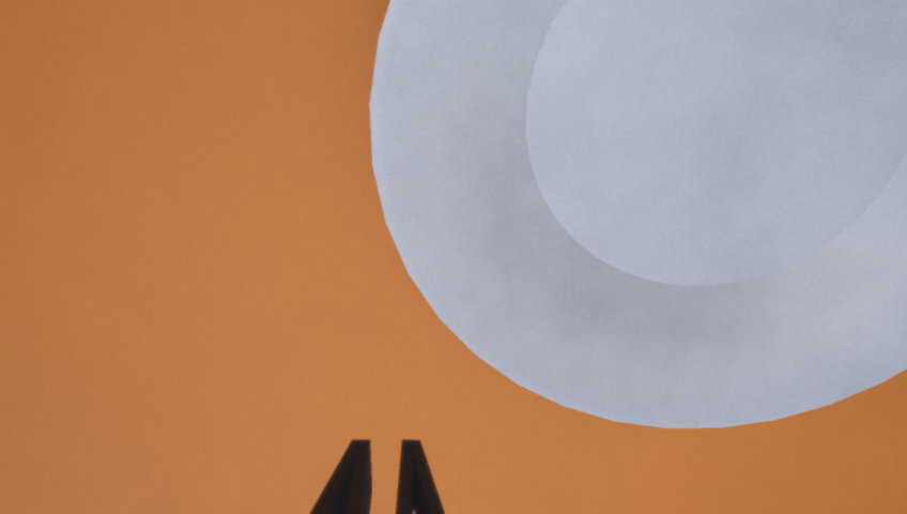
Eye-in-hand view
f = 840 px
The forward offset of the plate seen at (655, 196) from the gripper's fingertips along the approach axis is 107 millimeters.
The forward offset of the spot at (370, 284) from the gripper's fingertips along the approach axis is 111 millimeters.
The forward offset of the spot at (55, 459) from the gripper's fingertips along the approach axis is 112 millimeters.
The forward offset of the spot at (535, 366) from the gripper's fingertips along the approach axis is 93 millimeters.
